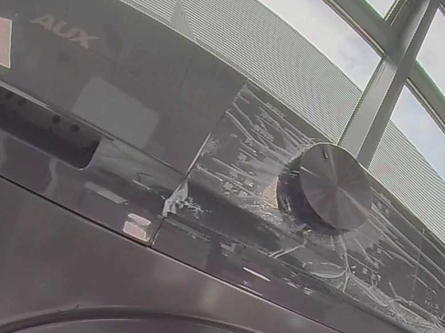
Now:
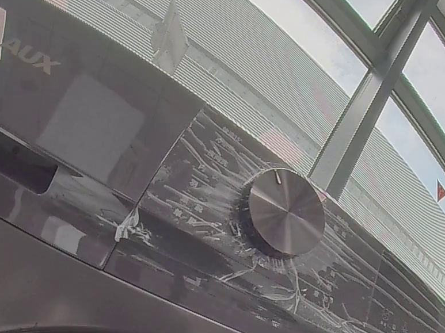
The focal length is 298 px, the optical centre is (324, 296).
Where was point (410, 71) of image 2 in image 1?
[423, 58]
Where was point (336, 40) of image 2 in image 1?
[347, 30]
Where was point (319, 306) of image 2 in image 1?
[367, 284]
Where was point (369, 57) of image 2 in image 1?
[382, 45]
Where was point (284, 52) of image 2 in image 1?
[297, 44]
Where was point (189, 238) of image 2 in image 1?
[239, 213]
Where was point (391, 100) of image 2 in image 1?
[406, 88]
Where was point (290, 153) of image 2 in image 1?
hidden
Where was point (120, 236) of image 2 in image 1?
[167, 211]
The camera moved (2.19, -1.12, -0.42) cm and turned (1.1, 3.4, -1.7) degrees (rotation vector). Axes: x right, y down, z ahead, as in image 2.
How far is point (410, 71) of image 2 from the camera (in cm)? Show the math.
In image 1: (423, 58)
Lens distortion: too large to triangulate
Depth: about 132.6 cm
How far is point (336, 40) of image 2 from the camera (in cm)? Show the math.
In image 1: (347, 30)
Lens distortion: too large to triangulate
Depth: about 108.5 cm
